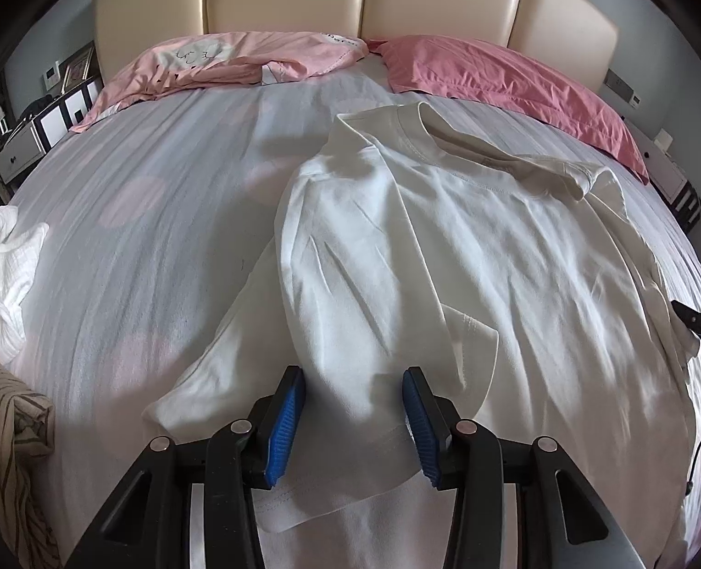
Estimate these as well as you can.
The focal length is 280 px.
Let me know the depth of the white T-shirt at pixel x=444, y=246. Answer in centimetres. Tell me briefly.
Answer: About 17.3 cm.
Depth estimate for point x=451, y=211, please. Answer in centimetres. Answer in a sentence.
Answer: It's 19.2 cm away.
Quick one: depth of point x=191, y=380? Answer in centimetres. Answer in a sentence.
Answer: That's 11.2 cm.
So how far away from us is the bed at pixel x=146, y=218 in this picture? Answer in centimetres. Answer in a sentence.
Answer: It's about 18.4 cm away.
Which lies at the greater depth: point x=267, y=316 or point x=429, y=207? Answer in a sentence.
Answer: I think point x=429, y=207.
At what distance from the camera does point x=216, y=225 appear? Answer in centimetres. Answer in a sentence.
Answer: I'd say 18.0 cm.
